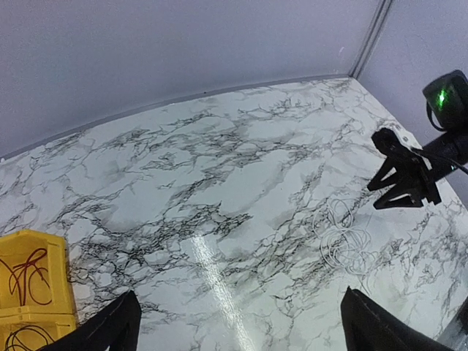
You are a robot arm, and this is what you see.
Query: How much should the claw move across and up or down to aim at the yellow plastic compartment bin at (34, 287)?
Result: 12.9 in to the left / 7.2 in down.
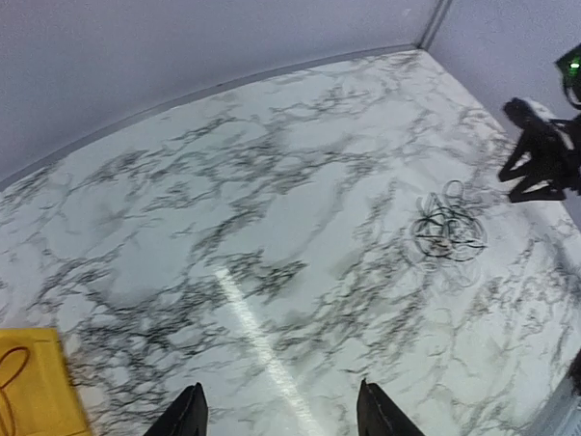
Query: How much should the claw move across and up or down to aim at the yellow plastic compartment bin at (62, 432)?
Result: 8.5 in to the left / 7.5 in down.
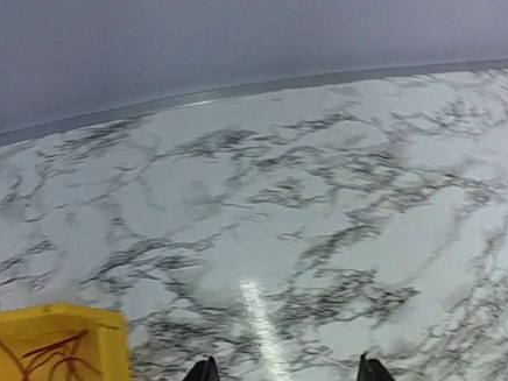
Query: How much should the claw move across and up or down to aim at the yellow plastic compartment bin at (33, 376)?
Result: 9.8 in to the left / 8.6 in down.
